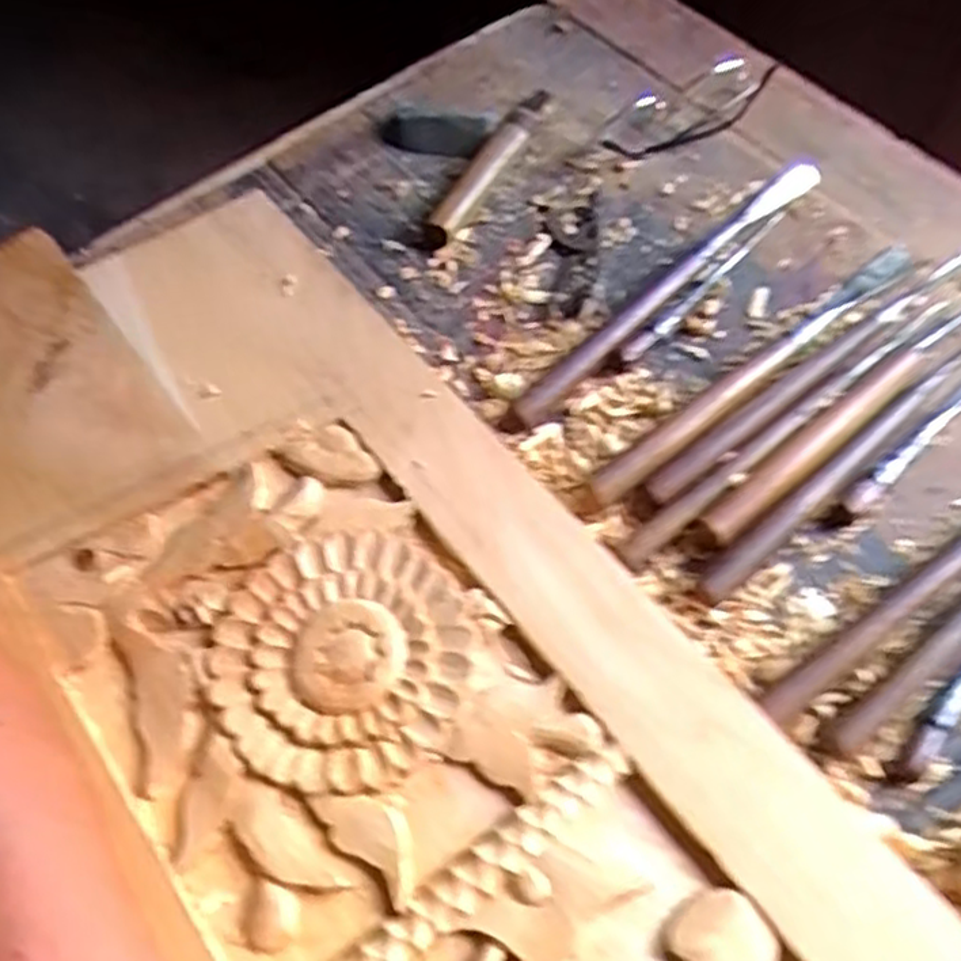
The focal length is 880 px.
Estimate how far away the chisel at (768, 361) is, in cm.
47.8
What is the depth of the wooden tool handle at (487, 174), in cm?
56.6
